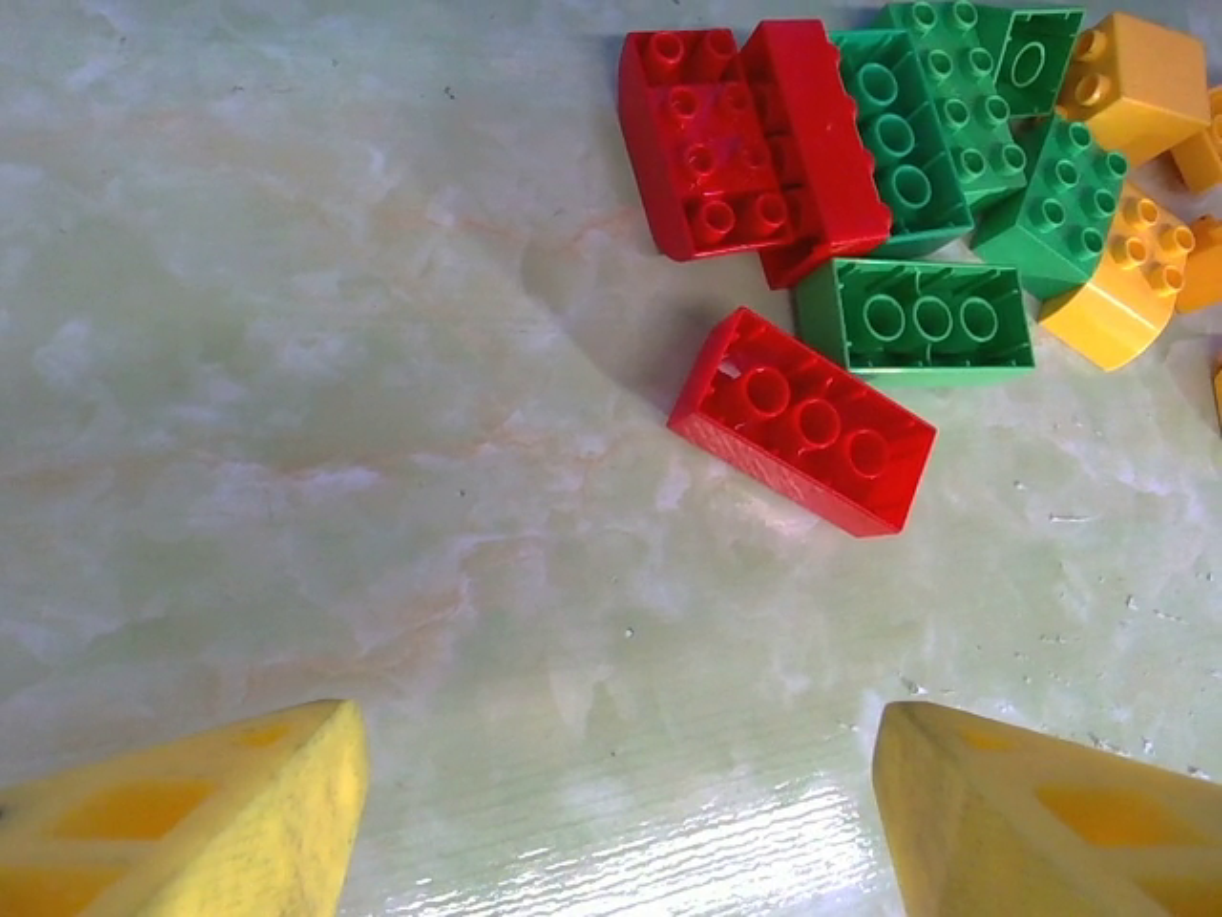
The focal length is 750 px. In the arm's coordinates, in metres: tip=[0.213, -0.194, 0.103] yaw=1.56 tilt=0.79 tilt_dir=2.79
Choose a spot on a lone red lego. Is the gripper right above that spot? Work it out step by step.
Lone red lego: pixel (802, 421)
Where the gripper would land: (502, 661)
Error right in the image ≈ 0.072 m
Error up in the image ≈ 0.061 m
Image right, in the arm's axes = (cos(yaw), sin(yaw)) = (cos(1.56), sin(1.56)) = (0.011, 1.000)
Image up, in the arm's axes = (-sin(yaw), cos(yaw)) = (-1.000, 0.011)
Move = error right · image right + error up · image up = 0.072 · (0.011, 1.000) + 0.061 · (-1.000, 0.011) = (-0.060, 0.073) m
Goal = tip + move = (0.213, -0.194) + (-0.060, 0.073) = (0.153, -0.121) m
Length of the move = √((-0.060)² + 0.073²) = 0.094 m
Lined up (within 0.02 m)? 0.094 ≥ 0.02, so no
